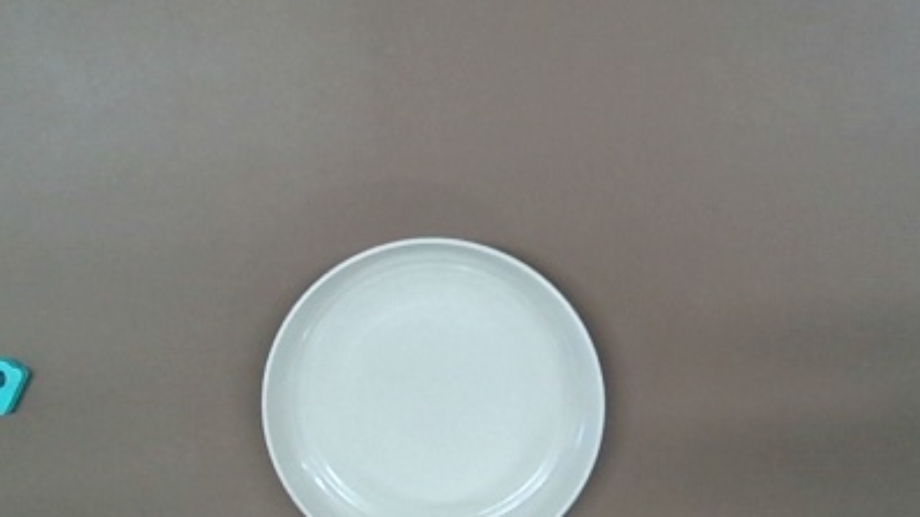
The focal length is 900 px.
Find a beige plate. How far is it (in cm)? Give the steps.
Pixel: (436, 404)
Endpoints: (263, 405), (605, 405)
Apparent size = 605 - 263 = 342 px
True size ~ 20.0 cm
Depth = focal length * true size / apparent size = 900 * 20.0 / 342 = 52.6 cm
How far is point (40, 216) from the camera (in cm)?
53.5
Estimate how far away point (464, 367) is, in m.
0.54
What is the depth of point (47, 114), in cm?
52.8
